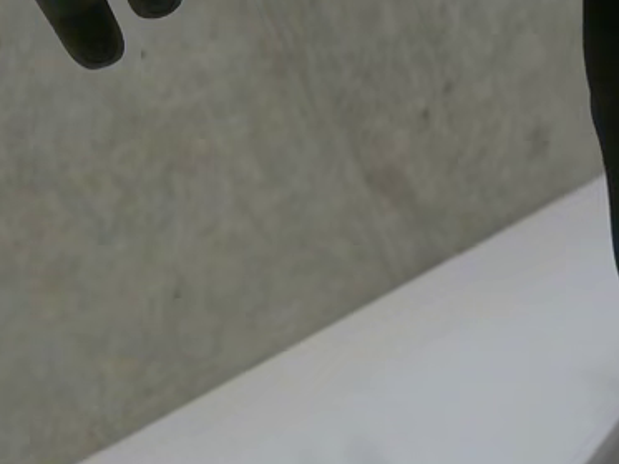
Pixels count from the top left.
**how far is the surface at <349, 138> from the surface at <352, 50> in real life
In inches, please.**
Straight line: 3.5 in.

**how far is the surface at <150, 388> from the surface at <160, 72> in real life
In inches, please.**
Straight line: 11.9 in.

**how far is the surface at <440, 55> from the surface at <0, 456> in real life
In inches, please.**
Straight line: 22.7 in.

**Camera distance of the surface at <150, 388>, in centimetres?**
Around 64.0 cm.

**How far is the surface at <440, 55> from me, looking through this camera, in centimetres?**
67.5 cm or so.

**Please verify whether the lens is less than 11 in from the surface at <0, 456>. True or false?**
false

